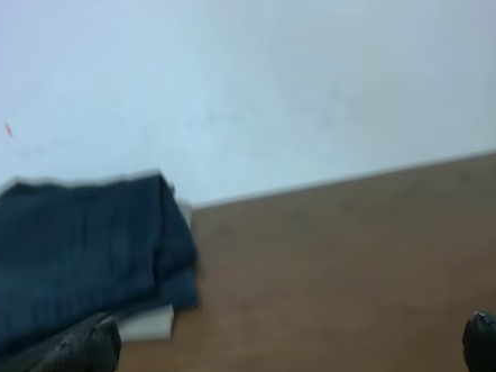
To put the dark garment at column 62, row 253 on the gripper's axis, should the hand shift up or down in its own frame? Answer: down
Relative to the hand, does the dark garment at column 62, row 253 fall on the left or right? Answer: left
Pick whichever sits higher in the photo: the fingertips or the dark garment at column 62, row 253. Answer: the dark garment at column 62, row 253
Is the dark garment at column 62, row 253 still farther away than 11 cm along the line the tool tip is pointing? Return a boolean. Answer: true
